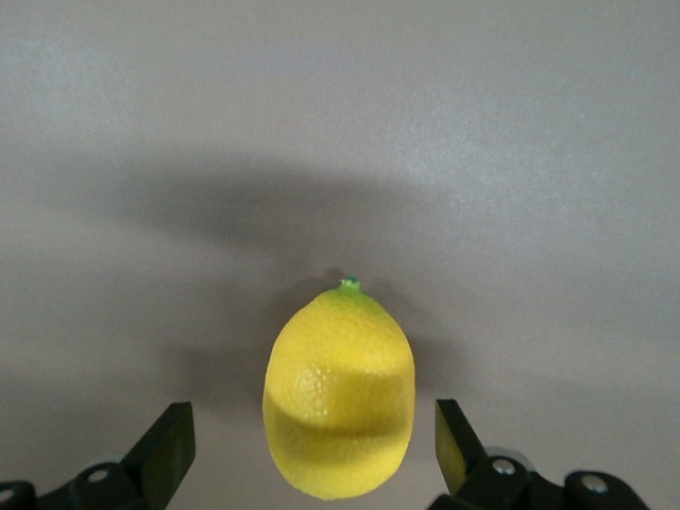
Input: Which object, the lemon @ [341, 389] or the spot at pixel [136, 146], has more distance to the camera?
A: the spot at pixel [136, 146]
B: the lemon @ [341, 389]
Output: A
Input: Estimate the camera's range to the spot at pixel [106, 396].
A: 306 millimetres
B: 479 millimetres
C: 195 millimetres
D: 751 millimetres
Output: C
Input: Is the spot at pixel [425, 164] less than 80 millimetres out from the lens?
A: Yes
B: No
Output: B
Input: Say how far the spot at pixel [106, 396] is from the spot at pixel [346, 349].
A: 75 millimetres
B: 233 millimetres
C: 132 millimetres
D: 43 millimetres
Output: C
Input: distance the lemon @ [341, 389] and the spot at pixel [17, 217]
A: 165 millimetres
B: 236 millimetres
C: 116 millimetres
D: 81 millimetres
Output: A
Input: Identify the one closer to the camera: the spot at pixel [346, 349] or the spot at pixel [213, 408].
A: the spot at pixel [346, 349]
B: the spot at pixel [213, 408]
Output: A
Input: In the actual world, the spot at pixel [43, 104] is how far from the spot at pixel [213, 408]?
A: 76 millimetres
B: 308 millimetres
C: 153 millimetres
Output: C
